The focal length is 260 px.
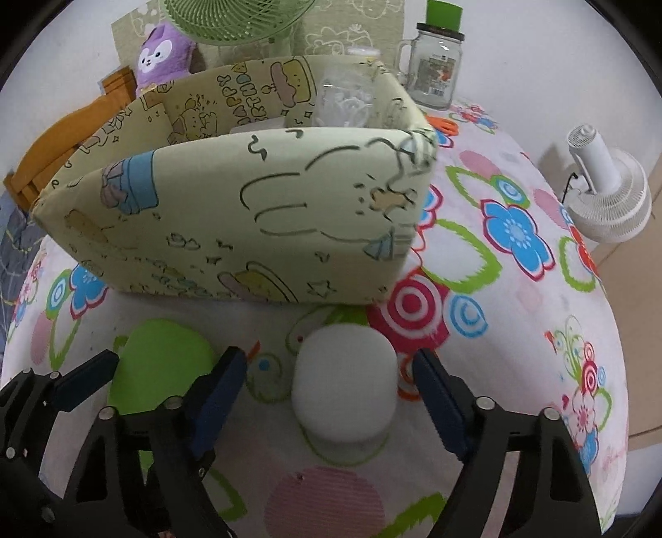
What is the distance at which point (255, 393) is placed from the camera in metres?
0.117

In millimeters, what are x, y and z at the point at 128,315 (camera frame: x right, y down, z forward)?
(-140, 22, 136)

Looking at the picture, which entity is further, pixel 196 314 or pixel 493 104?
pixel 493 104

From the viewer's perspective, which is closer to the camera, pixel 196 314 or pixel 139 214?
pixel 139 214

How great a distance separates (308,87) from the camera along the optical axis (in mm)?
150

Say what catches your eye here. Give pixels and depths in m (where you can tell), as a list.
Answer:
- glass jar mug (434, 71)
- pale yellow cartoon-print fabric bin (248, 215): 0.076 m
- white rounded block (343, 385): 0.104 m
- green lid (162, 364): 0.113 m
- white fan (608, 194)

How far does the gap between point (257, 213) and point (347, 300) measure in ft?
0.224

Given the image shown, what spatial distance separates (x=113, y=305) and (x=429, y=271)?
0.226 m

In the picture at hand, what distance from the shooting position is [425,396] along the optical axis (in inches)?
3.55

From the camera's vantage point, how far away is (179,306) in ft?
0.460

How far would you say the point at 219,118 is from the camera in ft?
0.553

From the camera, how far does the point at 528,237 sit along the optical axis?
17.0 centimetres

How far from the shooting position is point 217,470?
95mm

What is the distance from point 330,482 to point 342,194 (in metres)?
0.123

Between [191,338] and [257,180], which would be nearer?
[257,180]

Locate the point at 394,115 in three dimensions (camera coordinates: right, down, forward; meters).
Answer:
(0.024, -0.063, 0.078)

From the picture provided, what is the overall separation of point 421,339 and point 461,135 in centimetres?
28.0

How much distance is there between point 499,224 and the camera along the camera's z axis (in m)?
0.175
